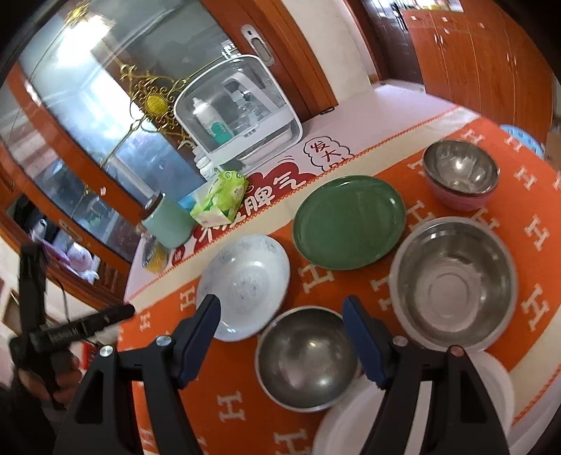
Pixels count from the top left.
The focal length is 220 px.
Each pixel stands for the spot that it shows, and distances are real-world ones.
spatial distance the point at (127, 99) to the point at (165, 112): 15.1 centimeters
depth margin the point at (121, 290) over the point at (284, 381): 98.6 centimeters
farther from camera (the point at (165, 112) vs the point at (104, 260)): the point at (104, 260)
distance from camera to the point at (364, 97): 54.6 centimeters
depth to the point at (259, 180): 51.8 centimeters
